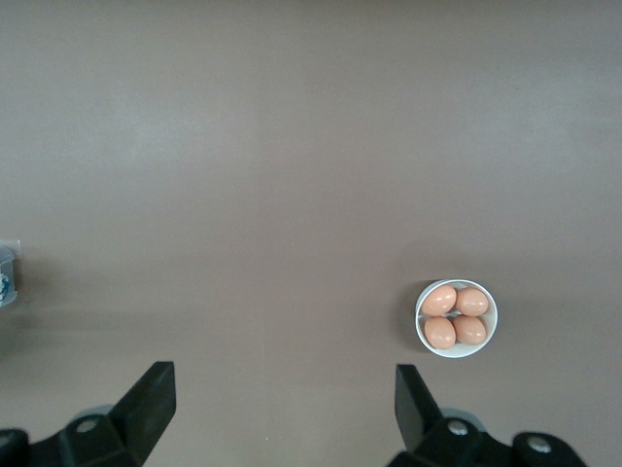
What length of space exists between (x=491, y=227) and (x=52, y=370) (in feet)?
2.41

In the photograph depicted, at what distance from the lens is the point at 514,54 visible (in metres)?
0.53

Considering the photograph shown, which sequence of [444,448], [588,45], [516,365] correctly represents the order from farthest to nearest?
[516,365] → [588,45] → [444,448]

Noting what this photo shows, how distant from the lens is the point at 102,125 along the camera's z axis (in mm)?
553

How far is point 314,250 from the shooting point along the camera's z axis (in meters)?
0.58

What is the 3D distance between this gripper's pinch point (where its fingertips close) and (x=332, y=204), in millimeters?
418

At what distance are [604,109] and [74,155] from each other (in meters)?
0.78

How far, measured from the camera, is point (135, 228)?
0.57 meters

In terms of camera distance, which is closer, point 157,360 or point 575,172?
point 575,172

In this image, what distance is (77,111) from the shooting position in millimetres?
551

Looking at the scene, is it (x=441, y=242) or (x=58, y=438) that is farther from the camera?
(x=441, y=242)

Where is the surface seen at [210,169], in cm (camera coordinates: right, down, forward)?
(-15.4, -9.7, 56.1)

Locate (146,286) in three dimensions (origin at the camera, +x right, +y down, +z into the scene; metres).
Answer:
(-0.262, 0.081, 0.588)

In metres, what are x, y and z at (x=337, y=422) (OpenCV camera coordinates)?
(0.040, 0.309, 0.617)

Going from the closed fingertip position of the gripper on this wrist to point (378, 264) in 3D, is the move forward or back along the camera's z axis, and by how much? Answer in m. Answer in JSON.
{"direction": "forward", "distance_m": 0.414}

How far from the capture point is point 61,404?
618mm

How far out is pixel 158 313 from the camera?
0.59 m

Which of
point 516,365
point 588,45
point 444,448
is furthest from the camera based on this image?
point 516,365

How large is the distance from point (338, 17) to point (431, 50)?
139mm

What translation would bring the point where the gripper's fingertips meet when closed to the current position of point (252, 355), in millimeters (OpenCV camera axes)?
(-87, 133, 439)

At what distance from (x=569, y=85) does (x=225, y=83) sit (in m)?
0.49

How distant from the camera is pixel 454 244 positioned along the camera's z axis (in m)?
0.57

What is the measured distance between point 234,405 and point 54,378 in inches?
11.77

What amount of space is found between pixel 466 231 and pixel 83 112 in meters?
0.60

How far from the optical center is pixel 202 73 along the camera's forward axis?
1.774 feet

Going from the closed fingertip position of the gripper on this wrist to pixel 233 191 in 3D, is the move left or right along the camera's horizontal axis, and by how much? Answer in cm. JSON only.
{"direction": "left", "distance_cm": 10.9}

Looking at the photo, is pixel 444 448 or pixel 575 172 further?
pixel 575 172
